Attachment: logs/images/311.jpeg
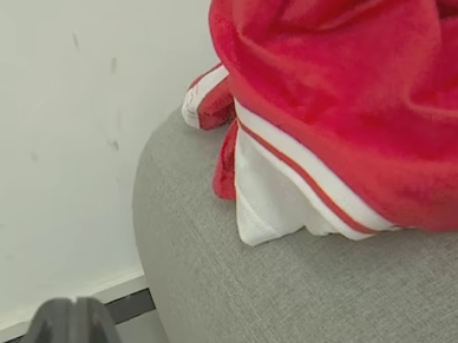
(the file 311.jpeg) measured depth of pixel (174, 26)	25.9 inches.
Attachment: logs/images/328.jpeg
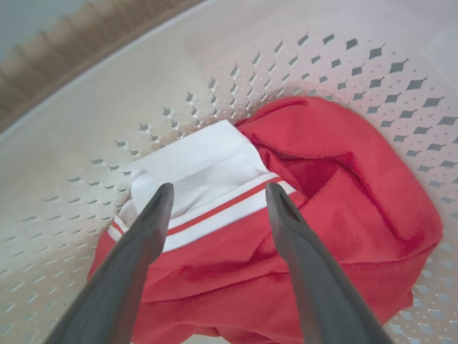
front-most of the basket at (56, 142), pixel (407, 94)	The basket at (56, 142).
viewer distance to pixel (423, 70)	4.4 inches.
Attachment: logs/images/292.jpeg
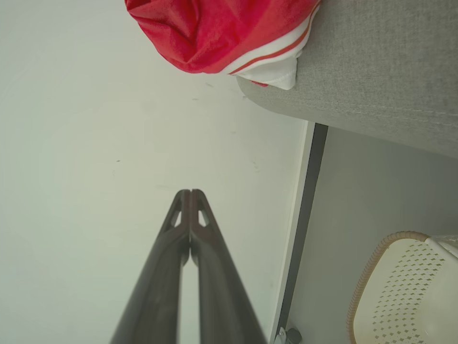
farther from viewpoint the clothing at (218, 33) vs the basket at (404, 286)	The basket.
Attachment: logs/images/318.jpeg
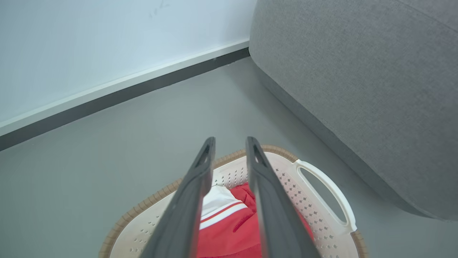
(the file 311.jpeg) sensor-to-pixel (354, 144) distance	11.1 inches.
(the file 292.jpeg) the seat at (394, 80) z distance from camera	6.2 inches.
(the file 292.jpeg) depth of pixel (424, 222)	19.2 inches.
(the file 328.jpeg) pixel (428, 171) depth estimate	5.5 inches.
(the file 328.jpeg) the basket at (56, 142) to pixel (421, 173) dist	7.7 inches.
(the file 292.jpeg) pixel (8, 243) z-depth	23.3 inches.
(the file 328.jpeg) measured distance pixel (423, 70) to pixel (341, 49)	1.6 inches.
